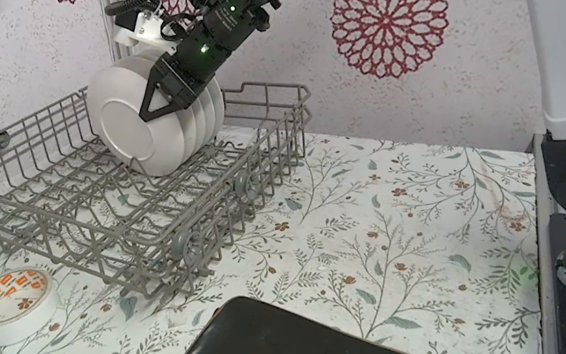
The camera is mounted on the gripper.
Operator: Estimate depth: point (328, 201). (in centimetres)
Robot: 64.6 centimetres
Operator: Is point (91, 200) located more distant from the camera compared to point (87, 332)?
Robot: yes
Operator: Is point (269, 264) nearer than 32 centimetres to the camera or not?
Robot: no
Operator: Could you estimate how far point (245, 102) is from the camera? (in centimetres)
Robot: 91.4 centimetres
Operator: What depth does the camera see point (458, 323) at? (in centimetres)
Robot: 46.4 centimetres
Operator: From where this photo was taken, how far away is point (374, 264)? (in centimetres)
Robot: 53.6 centimetres
